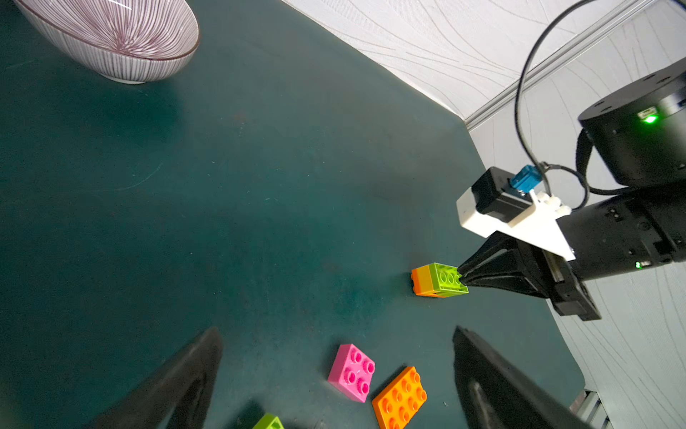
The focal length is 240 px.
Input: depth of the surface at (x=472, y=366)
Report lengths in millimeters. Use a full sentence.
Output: In this image, the depth of the surface at (x=472, y=366) is roughly 83 millimeters.
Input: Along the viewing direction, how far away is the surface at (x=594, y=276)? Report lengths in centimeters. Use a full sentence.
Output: Seen from the camera, the surface at (x=594, y=276) lies at a depth of 19.9 centimeters.
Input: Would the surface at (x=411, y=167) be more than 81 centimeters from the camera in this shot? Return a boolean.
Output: False
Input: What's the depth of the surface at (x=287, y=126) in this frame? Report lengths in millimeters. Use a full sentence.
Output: The surface at (x=287, y=126) appears at a camera distance of 307 millimeters.
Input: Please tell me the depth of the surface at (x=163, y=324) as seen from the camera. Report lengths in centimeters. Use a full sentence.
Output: In this image, the depth of the surface at (x=163, y=324) is roughly 16.3 centimeters.
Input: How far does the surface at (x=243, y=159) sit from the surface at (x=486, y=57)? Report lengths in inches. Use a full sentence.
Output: As the crow flies, the surface at (x=486, y=57) to the surface at (x=243, y=159) is 26.3 inches.
